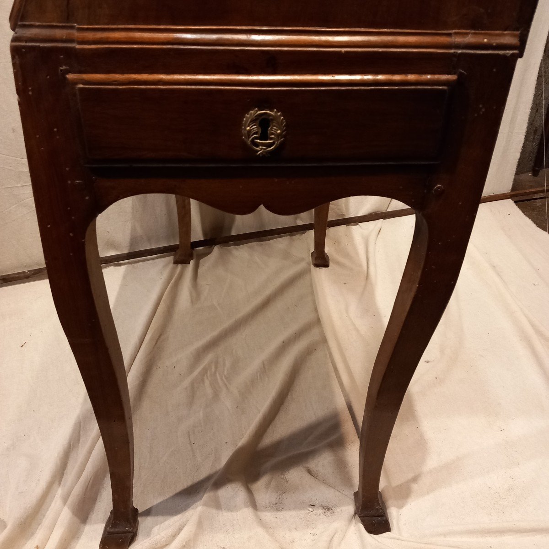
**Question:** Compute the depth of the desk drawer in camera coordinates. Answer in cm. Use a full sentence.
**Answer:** Looking through the camera, the desk drawer is about 74.8 cm away.

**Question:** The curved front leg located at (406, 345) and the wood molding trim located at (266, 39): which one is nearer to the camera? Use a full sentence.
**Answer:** Between the curved front leg located at (406, 345) and the wood molding trim located at (266, 39), the one closer to the camera is the wood molding trim.

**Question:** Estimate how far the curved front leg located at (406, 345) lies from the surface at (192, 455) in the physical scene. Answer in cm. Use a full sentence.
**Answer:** The surface at (192, 455) and the curved front leg located at (406, 345) sit about 46.0 cm from each other.

